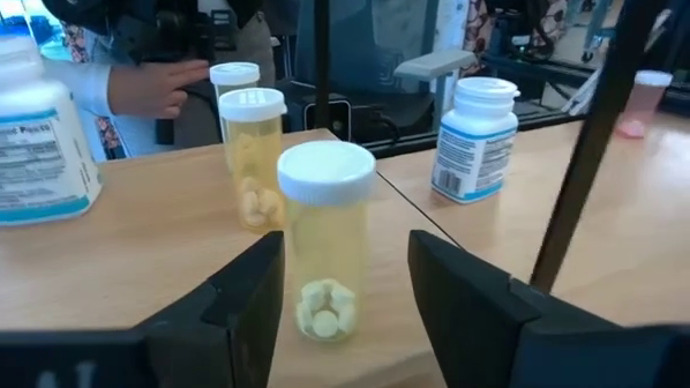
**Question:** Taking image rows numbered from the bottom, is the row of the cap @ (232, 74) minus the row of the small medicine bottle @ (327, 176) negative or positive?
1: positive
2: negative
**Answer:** 1

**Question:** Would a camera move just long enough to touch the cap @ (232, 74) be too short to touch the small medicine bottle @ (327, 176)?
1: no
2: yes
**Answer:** 1

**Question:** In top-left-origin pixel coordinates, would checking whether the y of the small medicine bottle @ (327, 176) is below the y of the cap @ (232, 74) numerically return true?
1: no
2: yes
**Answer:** 1

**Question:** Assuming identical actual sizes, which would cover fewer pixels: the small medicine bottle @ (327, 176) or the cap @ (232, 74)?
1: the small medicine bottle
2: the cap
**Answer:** 2

